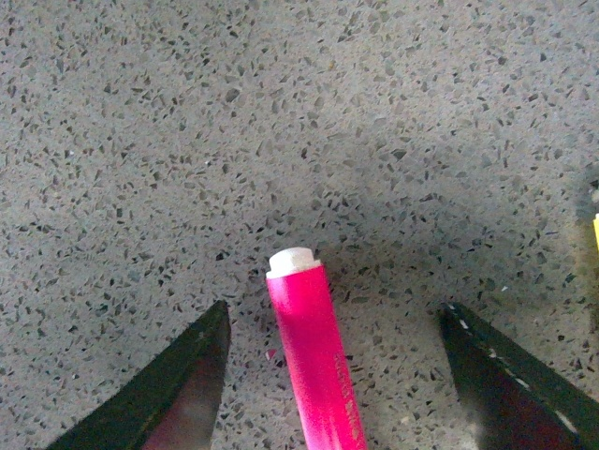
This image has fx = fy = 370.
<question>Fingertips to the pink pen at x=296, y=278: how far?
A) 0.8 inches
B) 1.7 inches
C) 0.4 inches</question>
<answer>A)</answer>
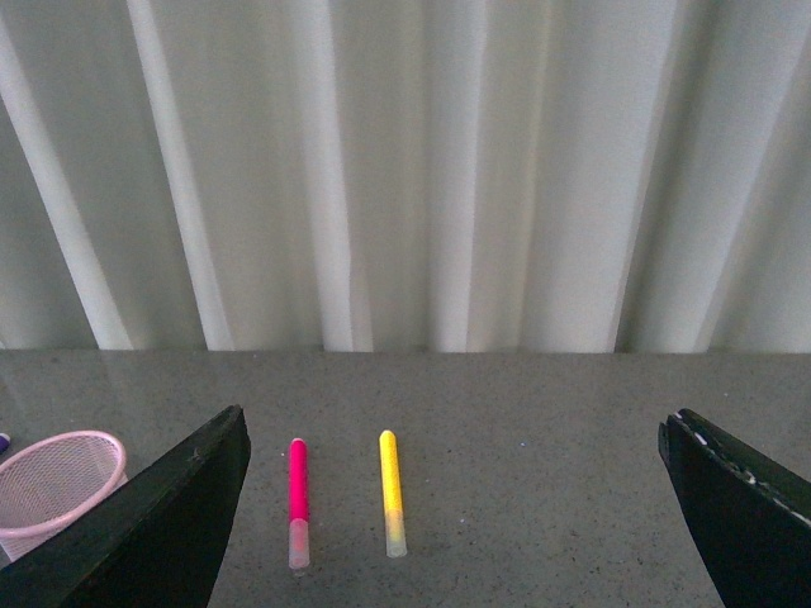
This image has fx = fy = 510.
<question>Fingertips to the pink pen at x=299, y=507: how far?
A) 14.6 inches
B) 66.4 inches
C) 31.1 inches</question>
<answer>A)</answer>
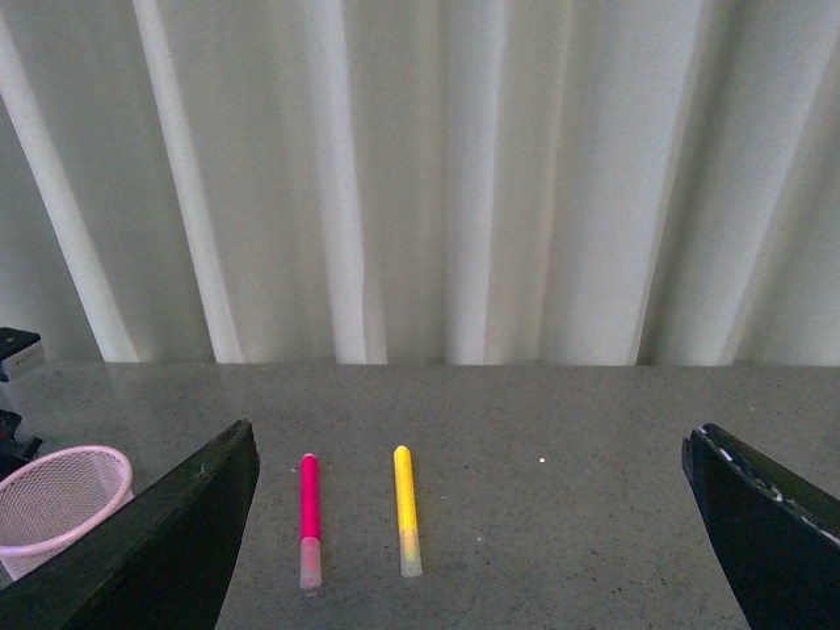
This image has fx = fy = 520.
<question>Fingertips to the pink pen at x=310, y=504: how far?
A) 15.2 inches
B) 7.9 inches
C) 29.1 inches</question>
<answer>A)</answer>
